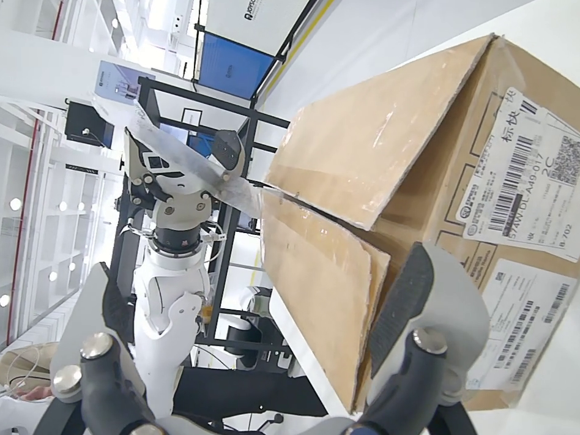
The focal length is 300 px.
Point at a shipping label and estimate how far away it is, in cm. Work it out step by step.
Position in the image: (539, 161)
Endpoints: (514, 246), (566, 123)
Size in pixels = √((566 - 514)² + (246 - 123)²) = 134 px
Physical size ≈ 8.1 cm
Distance from the camera = focal length · physical size / size in pixels = 300 · 8.1 / 134 = 18.1 cm
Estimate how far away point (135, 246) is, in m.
1.043
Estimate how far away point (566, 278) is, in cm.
20.0
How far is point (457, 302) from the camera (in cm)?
7.7
